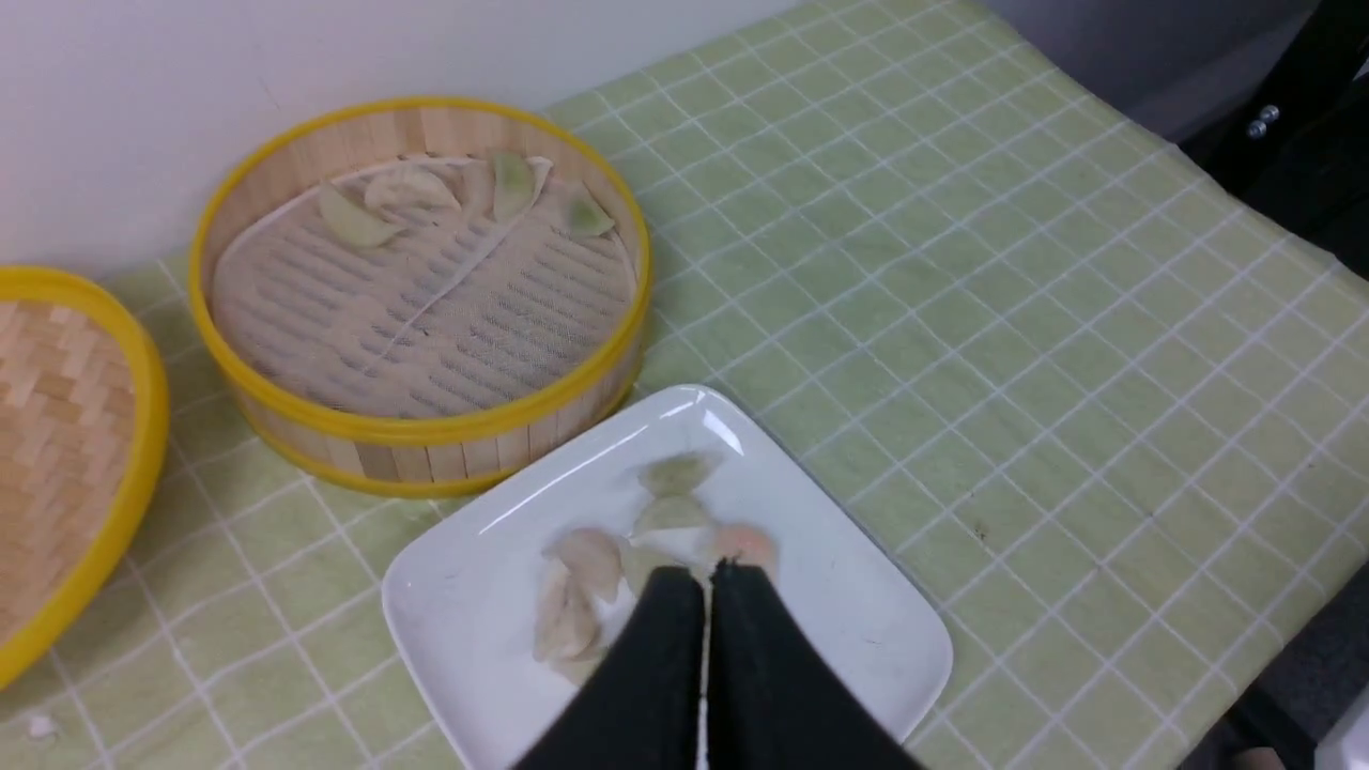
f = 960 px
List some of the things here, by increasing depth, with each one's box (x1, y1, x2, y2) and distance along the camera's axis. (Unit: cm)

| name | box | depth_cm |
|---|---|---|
| round bamboo steamer basket | [0, 267, 169, 690] | 49.6 |
| dumpling | [534, 559, 599, 661] | 49.7 |
| white rectangular tray | [382, 386, 952, 770] | 50.3 |
| round bamboo steamer basket | [189, 97, 651, 497] | 51.6 |
| dumpling | [547, 528, 622, 602] | 52.5 |
| dumpling | [711, 524, 778, 583] | 53.8 |
| dumpling | [632, 493, 713, 538] | 54.9 |
| dumpling | [639, 451, 721, 497] | 55.9 |
| dumpling | [318, 182, 403, 248] | 59.8 |
| dumpling | [364, 164, 461, 211] | 61.6 |
| dumpling | [491, 152, 536, 222] | 62.3 |
| dumpling | [458, 159, 494, 216] | 62.6 |
| dumpling | [566, 181, 615, 238] | 62.6 |

